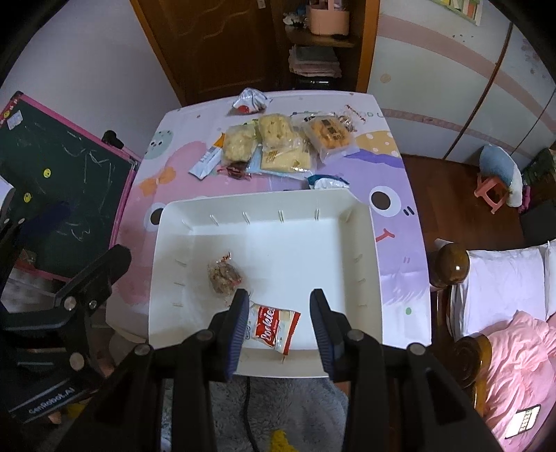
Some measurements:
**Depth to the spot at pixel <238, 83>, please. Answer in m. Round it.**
Its depth is about 1.31 m.

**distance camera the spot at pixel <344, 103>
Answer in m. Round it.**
Somewhere near 0.47 m.

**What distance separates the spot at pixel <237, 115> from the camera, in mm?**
Its depth is about 491 mm.

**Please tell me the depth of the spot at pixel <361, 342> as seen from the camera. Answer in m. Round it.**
Maybe 0.07 m.

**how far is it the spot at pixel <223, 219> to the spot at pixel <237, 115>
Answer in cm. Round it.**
It's about 32 cm.

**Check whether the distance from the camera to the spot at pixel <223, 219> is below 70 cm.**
yes

